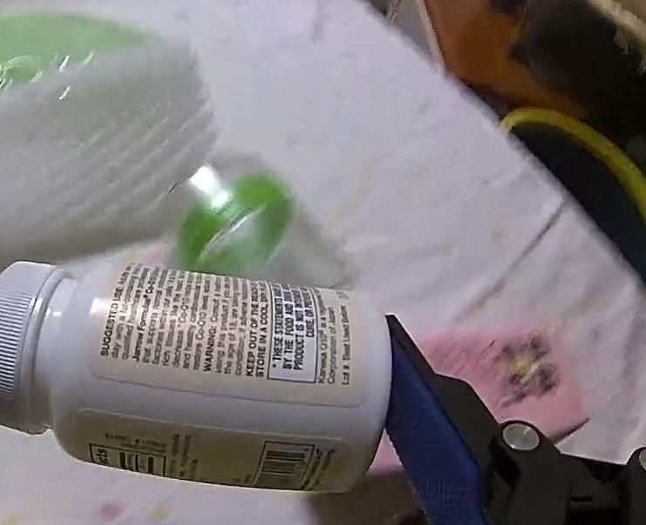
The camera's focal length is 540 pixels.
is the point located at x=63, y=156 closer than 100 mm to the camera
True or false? False
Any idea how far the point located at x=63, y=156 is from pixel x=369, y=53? 268 mm
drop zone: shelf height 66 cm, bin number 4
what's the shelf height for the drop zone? 66 cm
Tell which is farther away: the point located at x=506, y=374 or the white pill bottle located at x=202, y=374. The point located at x=506, y=374
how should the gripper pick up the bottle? gently, around the middle of its body
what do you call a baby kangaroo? a joey
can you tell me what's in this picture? a white supplement bottle lies on its side by a black and blue gripper, on a pale cloth with some clear and green plastic items and a pink patterned item nearby.
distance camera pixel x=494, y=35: 954 mm
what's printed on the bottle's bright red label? the label isn't red, it's beige with dark text
